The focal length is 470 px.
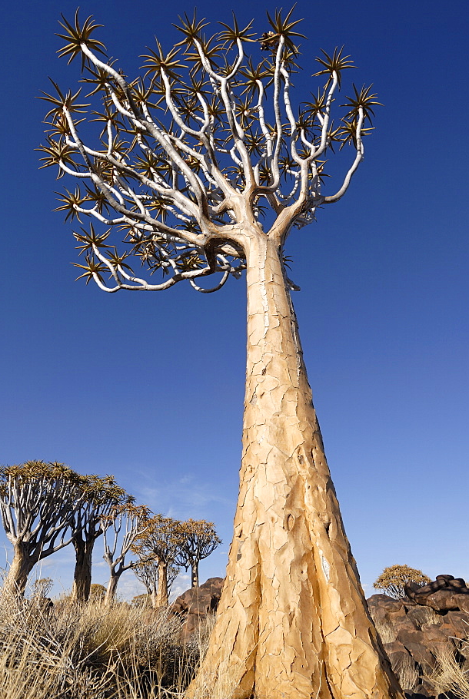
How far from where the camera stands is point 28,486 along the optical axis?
1623cm

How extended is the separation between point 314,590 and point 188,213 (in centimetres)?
515

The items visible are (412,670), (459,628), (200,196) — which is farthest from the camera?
(459,628)

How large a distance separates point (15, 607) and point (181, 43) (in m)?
8.45

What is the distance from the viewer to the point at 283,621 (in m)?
3.90

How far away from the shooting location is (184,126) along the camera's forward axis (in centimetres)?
712

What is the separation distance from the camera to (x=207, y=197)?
803 cm

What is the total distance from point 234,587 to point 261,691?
827mm

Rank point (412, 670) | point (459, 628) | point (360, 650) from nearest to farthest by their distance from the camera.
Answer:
point (360, 650), point (412, 670), point (459, 628)

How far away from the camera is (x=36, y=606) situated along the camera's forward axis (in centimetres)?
458

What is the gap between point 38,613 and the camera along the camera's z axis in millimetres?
4611

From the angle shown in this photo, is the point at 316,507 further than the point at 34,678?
Yes

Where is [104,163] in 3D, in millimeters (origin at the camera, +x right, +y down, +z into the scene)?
(-2513, -3624, 9151)

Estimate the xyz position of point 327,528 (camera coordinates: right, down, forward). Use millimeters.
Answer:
(872, 1664, 4361)

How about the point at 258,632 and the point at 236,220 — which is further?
the point at 236,220

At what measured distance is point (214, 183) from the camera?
8251 mm

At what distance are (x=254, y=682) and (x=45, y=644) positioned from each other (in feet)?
6.13

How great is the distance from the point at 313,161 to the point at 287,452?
4.91m

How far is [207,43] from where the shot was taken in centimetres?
786

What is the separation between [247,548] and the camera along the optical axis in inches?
173

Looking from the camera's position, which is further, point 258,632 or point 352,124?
point 352,124

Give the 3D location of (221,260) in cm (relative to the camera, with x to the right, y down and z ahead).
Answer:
(-25, -166, 868)

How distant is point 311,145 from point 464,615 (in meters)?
11.3
